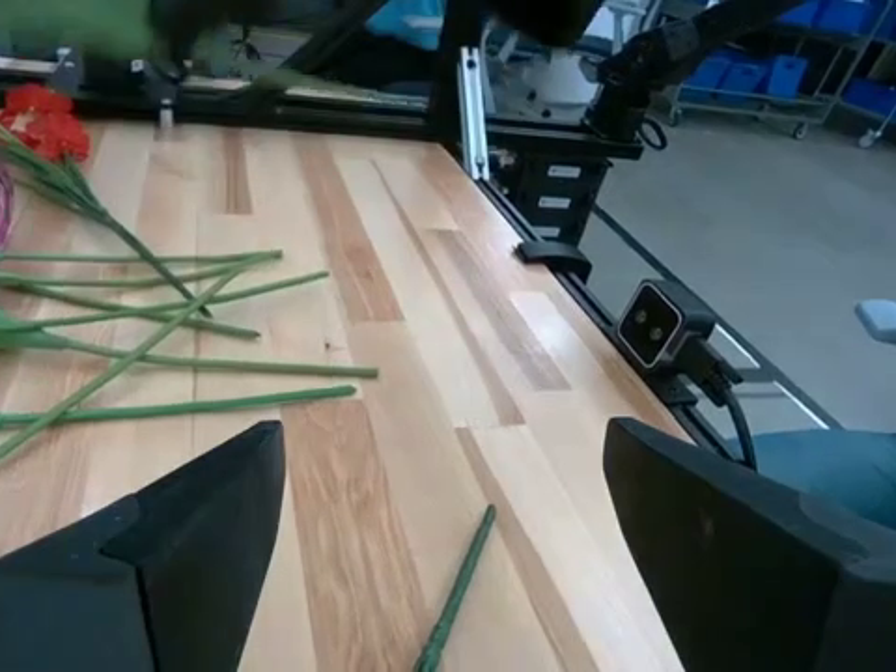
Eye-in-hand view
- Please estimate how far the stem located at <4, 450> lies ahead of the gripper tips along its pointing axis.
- Around 135 millimetres forward.
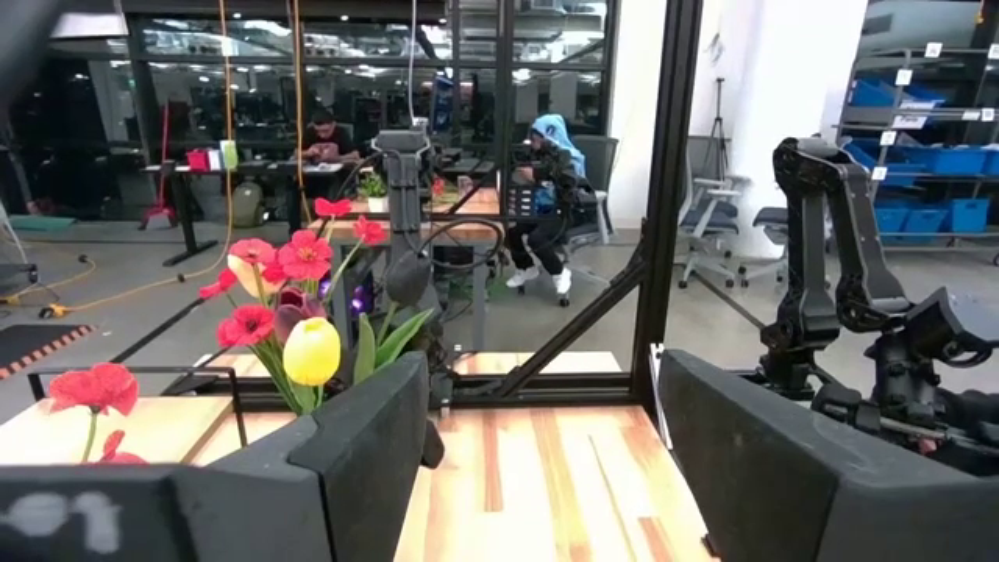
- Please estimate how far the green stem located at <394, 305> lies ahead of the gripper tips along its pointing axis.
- Around 405 millimetres forward.
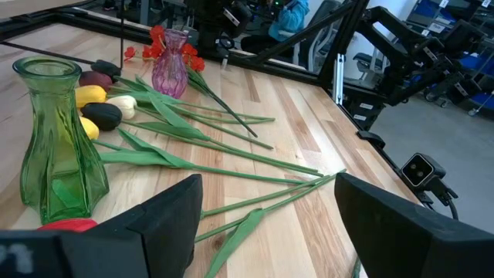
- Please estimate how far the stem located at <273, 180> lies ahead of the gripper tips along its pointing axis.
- Around 204 millimetres forward.
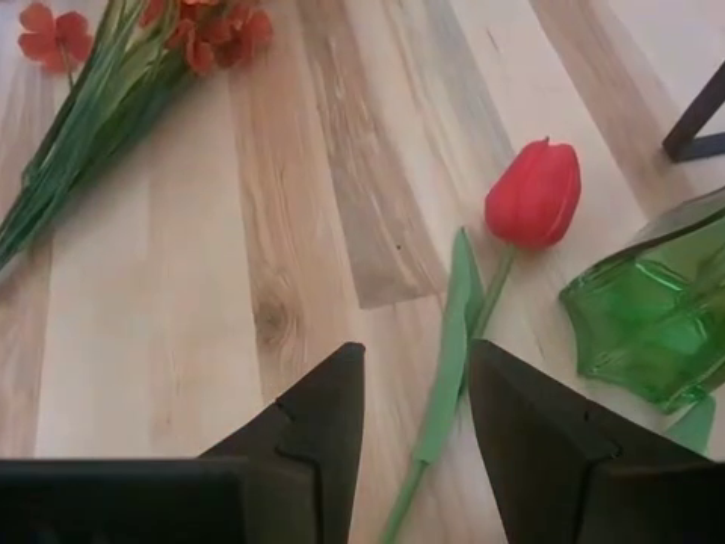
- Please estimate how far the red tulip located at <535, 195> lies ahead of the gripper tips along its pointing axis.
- Around 92 millimetres forward.
